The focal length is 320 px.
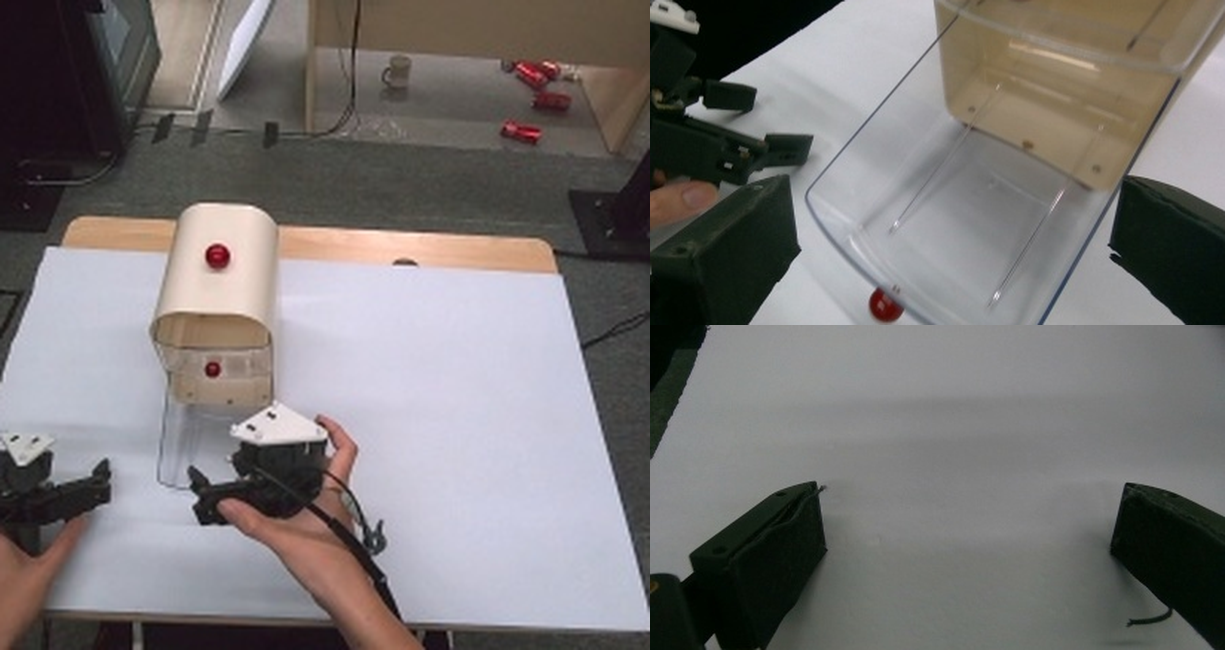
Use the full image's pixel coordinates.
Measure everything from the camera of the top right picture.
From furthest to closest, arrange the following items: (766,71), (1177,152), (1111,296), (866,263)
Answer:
(766,71), (1177,152), (866,263), (1111,296)

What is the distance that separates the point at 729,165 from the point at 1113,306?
0.23 metres

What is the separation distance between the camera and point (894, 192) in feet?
0.75

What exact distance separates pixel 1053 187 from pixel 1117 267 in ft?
0.20

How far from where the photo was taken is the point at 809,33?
0.36m

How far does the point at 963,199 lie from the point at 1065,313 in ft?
0.29

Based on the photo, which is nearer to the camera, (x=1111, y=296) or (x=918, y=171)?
(x=1111, y=296)

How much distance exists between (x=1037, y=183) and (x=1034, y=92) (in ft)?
0.23

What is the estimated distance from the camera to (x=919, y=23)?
351mm

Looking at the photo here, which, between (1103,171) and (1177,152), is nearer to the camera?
(1103,171)

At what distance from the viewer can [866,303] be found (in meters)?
0.19

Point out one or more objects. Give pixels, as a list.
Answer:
- clear drawer [961, 230]

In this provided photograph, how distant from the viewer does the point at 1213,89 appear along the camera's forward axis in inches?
9.98

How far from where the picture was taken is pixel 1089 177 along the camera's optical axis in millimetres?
202

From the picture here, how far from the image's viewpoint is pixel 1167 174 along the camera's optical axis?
216mm

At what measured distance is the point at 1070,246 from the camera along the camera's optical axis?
193 millimetres

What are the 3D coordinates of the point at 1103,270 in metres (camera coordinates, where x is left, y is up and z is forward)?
(-0.093, -0.061, 0.184)

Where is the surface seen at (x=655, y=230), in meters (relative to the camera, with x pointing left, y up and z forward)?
(0.208, -0.050, 0.228)
